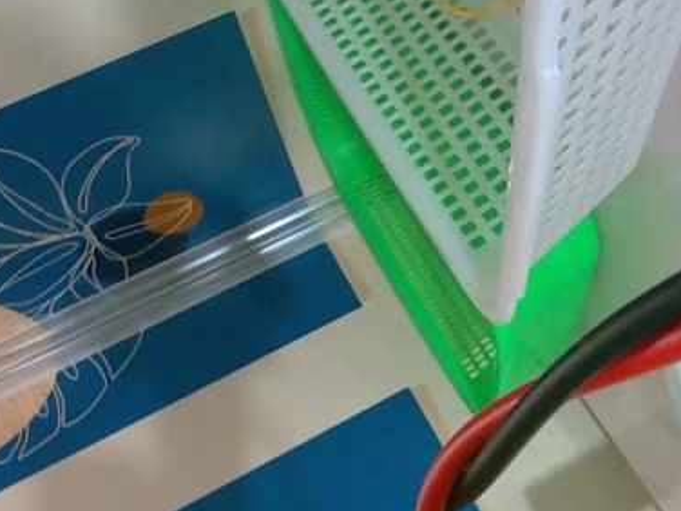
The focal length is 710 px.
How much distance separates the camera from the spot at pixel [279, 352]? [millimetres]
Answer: Roughly 766 mm.
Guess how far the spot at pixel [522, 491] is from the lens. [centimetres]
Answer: Roughly 63.6 cm.
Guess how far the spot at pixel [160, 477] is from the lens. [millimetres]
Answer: Roughly 715 mm.
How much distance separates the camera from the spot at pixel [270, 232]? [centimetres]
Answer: Roughly 82.3 cm.
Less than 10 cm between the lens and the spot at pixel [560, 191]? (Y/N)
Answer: N.
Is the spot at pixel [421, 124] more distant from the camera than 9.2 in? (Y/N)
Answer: Y.
